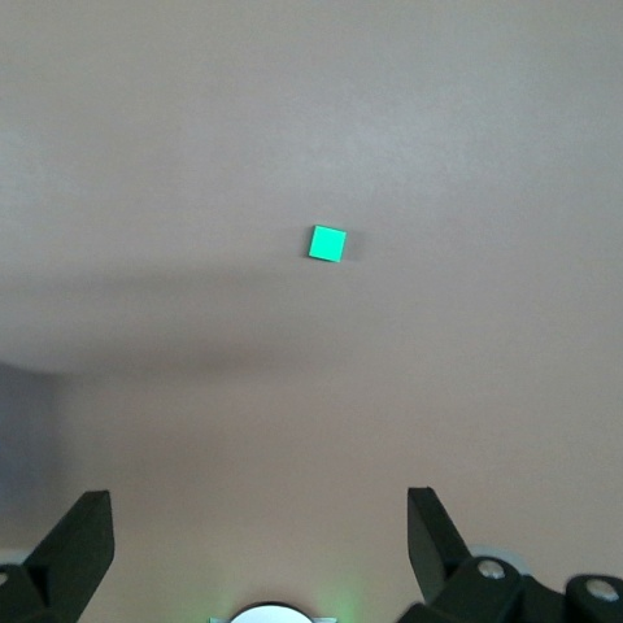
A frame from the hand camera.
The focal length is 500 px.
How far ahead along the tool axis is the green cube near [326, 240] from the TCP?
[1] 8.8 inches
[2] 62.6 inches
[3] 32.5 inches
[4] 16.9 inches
[4] 16.9 inches
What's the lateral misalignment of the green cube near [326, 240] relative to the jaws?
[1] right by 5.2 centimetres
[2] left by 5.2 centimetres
[1] right by 5.2 centimetres
